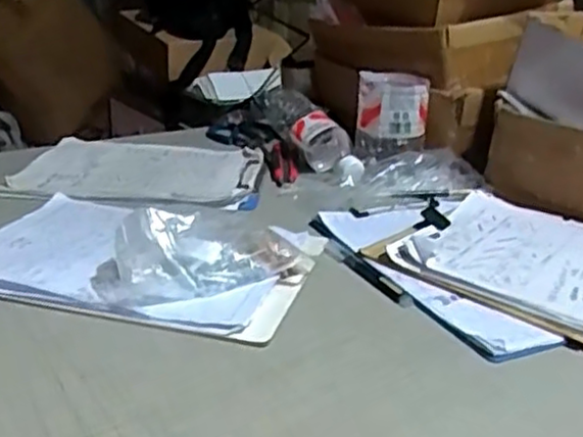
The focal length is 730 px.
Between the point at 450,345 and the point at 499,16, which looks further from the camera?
the point at 499,16

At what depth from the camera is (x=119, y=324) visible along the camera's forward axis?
0.600 metres

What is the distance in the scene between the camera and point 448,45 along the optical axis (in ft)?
3.036

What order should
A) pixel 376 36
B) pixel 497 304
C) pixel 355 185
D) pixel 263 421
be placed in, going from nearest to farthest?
pixel 263 421 < pixel 497 304 < pixel 355 185 < pixel 376 36

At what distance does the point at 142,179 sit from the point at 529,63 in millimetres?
501

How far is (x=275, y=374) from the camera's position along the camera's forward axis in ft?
1.768

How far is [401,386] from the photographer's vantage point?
52.7 cm

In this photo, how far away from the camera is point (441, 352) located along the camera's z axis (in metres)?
0.575

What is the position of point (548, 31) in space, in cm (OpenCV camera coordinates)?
(29.9, -21.7, 84.4)

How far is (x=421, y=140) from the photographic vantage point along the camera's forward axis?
0.987 meters

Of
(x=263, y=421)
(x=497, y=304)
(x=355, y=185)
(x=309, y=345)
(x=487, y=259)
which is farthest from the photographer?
(x=355, y=185)

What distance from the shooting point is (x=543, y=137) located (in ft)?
2.716

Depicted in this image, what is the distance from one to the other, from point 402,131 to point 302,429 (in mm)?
585

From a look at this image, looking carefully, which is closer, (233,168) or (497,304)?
(497,304)

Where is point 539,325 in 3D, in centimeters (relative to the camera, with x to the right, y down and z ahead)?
(20.9, 9.0, 61.2)

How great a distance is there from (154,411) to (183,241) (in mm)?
191

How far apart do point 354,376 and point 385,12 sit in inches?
25.95

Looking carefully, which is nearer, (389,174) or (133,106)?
(389,174)

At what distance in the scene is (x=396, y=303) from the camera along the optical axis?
0.653m

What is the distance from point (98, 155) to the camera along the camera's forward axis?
40.05 inches

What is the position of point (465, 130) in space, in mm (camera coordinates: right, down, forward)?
(230, -117, 964)

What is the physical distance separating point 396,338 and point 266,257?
146mm

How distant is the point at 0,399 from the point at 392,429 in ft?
0.884
